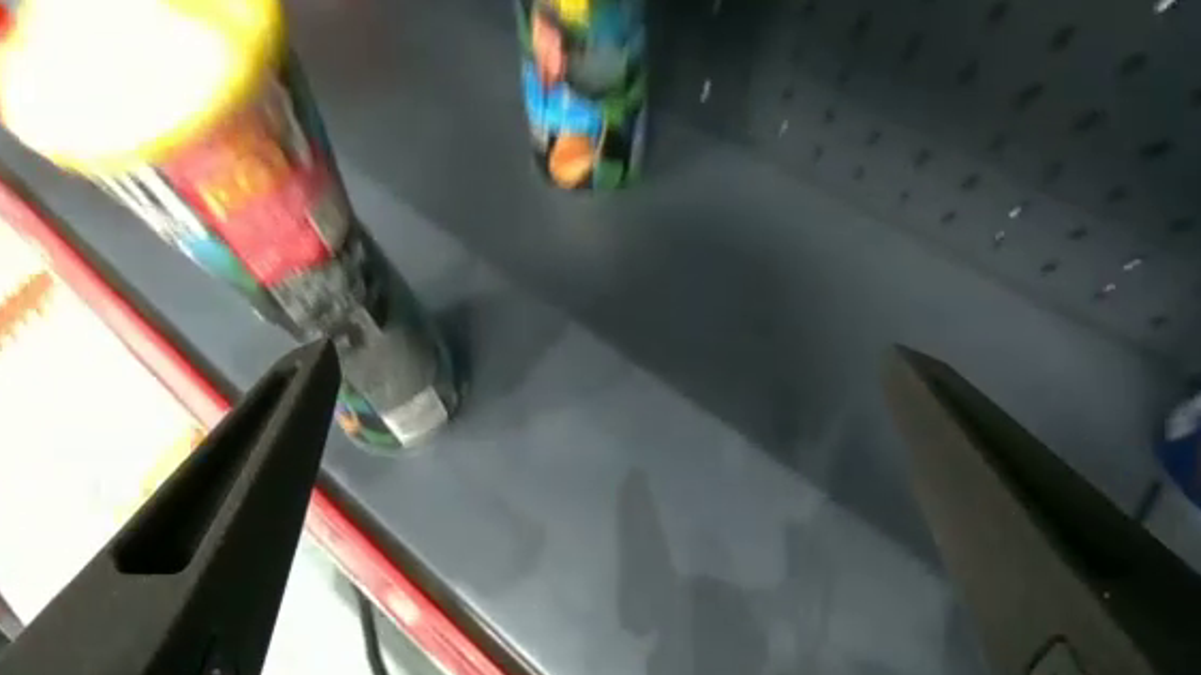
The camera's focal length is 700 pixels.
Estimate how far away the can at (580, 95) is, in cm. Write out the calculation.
Physical size: about 6.3 cm
Opposite edges: (523, 95), (645, 95)
Apparent size = 645 - 523 = 122 px
Distance = focal length * physical size / apparent size = 700 * 6.3 / 122 = 36.1 cm
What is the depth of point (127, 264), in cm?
40.5
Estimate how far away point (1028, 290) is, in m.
0.35
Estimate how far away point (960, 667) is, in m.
0.28
